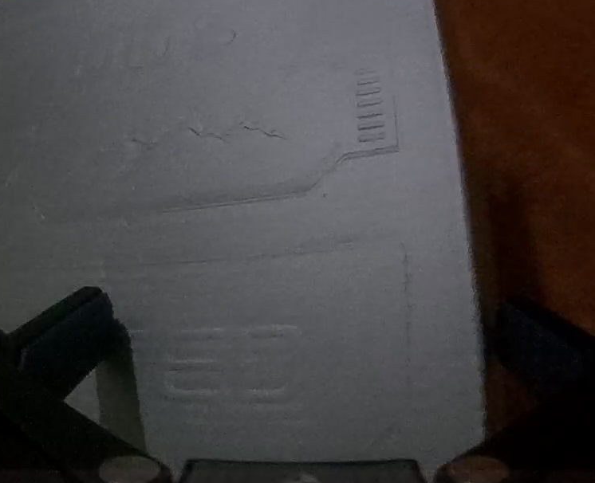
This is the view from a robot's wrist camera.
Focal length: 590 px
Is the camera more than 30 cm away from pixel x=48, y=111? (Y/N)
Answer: N.
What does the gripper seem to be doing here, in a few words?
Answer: Possibly reaching for a flat panel
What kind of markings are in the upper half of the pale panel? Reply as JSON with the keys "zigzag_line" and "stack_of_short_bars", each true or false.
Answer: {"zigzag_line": true, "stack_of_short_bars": true}
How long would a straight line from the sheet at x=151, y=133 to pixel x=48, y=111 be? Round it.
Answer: Approximately 4 cm.
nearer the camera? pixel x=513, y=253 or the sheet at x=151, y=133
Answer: The sheet at x=151, y=133 is closest.
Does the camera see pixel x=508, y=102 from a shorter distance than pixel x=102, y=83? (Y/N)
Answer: N.
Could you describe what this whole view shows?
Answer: A large, flat grey panel with raised and pressed-in shapes fills most of the dim view. A dark reddish-brown surface shows along the right side. Dark gripper fingers reach in from the lower left and lower right corners.
